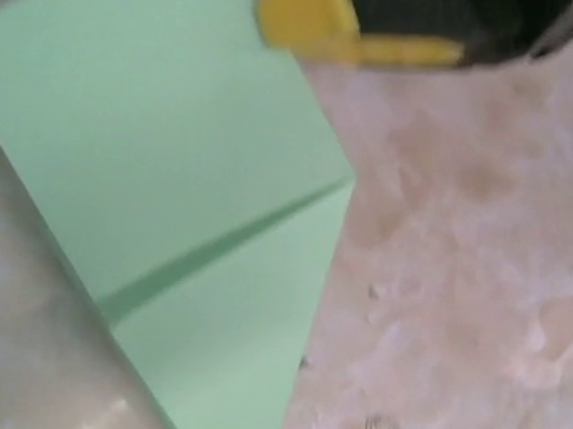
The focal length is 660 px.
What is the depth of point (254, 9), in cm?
20.6
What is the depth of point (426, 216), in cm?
30.2
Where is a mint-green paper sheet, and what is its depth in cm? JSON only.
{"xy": [173, 150], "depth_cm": 20.0}
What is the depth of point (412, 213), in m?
0.300
